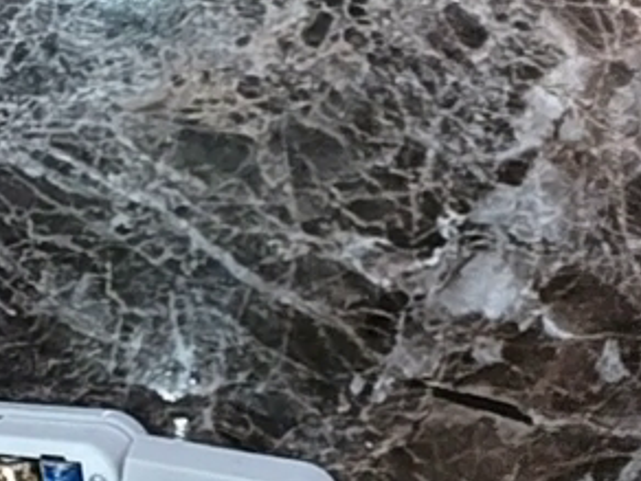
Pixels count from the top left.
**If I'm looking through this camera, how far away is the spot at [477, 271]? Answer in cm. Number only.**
11.5

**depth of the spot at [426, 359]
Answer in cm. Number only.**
11.9

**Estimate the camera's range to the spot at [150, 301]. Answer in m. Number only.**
0.125

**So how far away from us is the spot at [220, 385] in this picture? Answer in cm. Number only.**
12.5

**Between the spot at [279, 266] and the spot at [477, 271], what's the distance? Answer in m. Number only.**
0.031

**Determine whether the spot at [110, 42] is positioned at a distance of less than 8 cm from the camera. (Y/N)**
N

